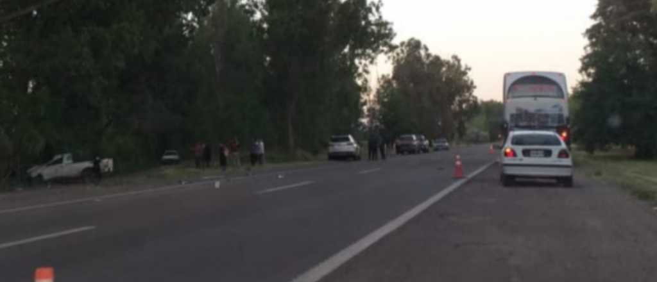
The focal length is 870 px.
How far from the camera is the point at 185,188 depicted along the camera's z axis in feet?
77.5

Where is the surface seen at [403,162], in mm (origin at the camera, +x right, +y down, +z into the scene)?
(3791, 1081, 43688)

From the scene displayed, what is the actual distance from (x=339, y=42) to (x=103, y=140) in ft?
57.3

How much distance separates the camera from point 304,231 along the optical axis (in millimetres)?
13203

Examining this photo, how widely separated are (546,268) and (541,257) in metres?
0.75

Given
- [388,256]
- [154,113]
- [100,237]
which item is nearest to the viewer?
[388,256]

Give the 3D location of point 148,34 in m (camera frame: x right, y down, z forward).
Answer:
(-6.38, -3.79, 30.80)

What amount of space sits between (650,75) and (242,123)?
24216 millimetres

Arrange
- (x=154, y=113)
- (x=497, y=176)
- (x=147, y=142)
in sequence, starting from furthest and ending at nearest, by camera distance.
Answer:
(x=147, y=142)
(x=154, y=113)
(x=497, y=176)

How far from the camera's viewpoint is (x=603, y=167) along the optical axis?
121 feet

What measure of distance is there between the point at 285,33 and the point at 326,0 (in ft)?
11.8

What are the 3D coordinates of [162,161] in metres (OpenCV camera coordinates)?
(-10.77, 1.31, 56.41)

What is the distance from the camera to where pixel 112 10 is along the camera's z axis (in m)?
24.0

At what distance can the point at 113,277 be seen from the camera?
9141 mm

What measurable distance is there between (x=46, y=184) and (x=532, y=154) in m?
21.9

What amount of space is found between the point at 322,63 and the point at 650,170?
25701mm

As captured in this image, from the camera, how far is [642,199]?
1914 centimetres

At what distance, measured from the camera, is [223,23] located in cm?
5050

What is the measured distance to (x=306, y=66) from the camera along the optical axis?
5656 centimetres

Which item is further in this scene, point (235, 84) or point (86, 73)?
point (235, 84)

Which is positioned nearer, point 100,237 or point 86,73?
point 100,237

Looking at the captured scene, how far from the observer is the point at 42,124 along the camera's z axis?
34500 mm

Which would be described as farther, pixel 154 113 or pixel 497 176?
pixel 154 113
